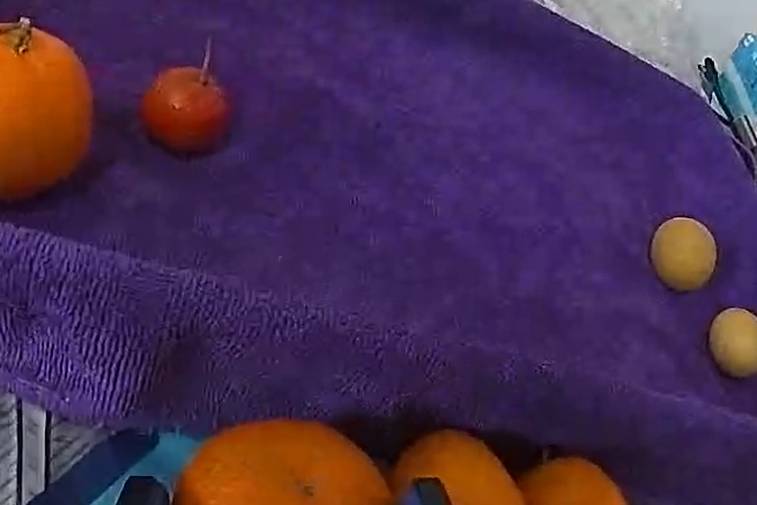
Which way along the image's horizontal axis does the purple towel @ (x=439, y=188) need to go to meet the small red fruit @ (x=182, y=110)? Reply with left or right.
left
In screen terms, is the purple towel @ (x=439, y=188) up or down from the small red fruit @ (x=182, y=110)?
down
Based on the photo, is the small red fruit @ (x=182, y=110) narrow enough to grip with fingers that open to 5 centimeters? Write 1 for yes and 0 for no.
1
